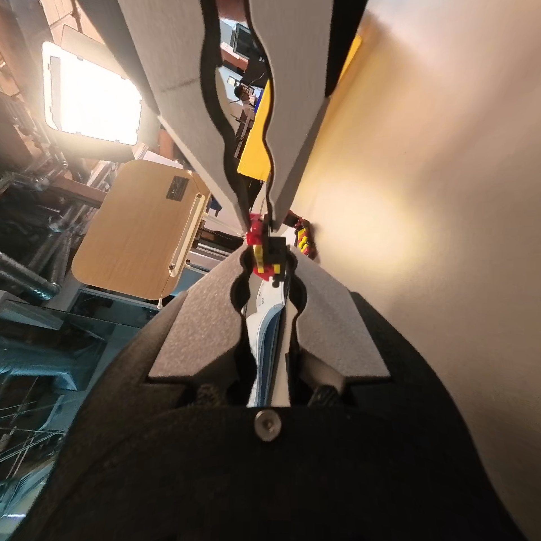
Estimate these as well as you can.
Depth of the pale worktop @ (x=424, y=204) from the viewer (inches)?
5.3 inches
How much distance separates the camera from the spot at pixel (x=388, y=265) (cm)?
14.7 centimeters
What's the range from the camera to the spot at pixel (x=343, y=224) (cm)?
21.4 centimeters
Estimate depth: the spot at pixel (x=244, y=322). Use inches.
3.2 inches
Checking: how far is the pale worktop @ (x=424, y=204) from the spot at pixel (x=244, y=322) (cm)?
12.9 centimeters
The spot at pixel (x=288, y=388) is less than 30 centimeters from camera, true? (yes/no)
Yes
